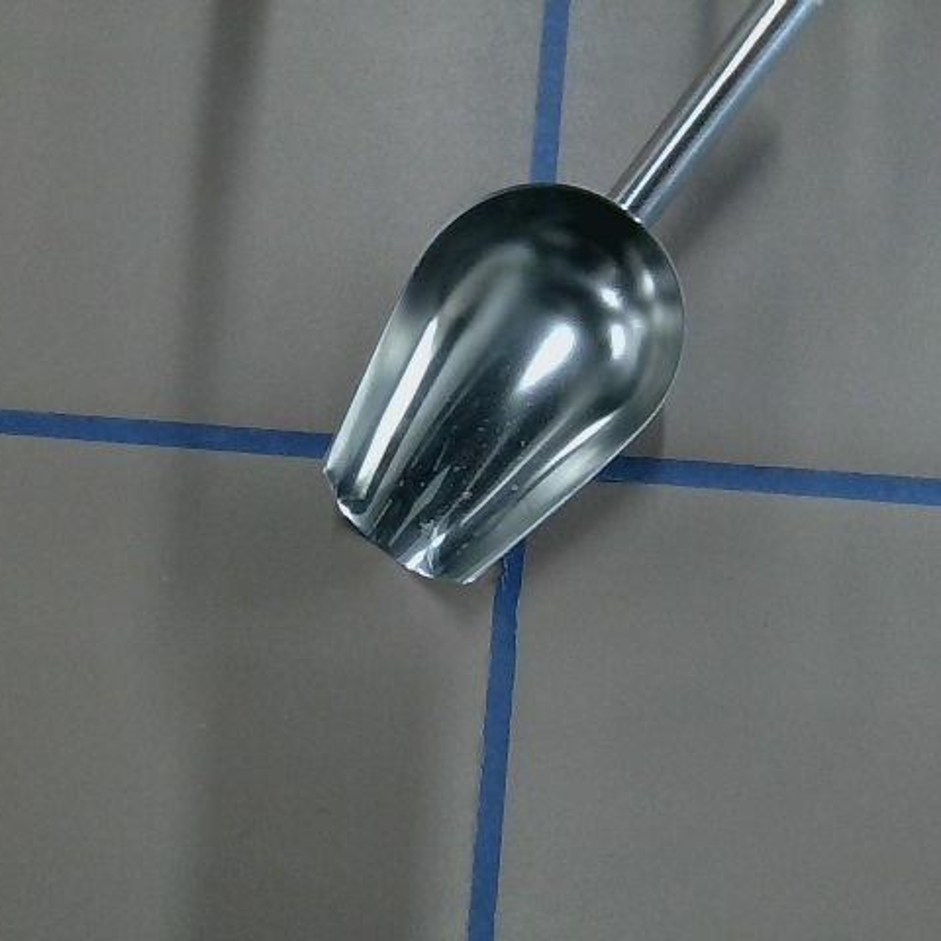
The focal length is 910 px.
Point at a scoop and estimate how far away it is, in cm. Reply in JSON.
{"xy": [526, 357], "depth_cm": 32.3}
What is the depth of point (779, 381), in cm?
34.2
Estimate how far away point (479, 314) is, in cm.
32.4
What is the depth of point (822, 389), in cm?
34.0
